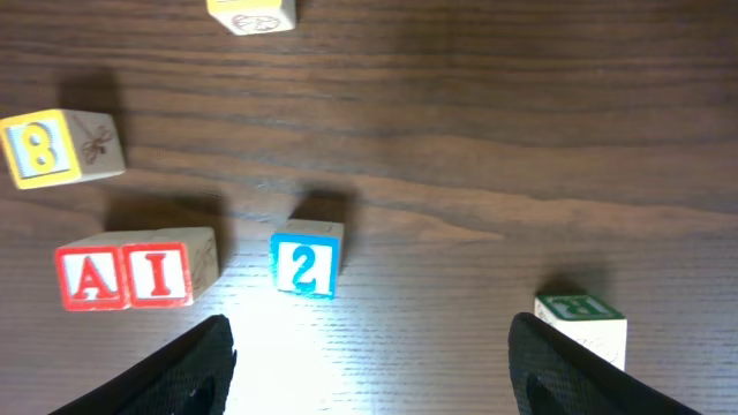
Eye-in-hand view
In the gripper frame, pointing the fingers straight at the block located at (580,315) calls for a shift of 98 millimeters right and 45 millimeters down.
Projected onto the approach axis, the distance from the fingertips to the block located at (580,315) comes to 63 millimeters.
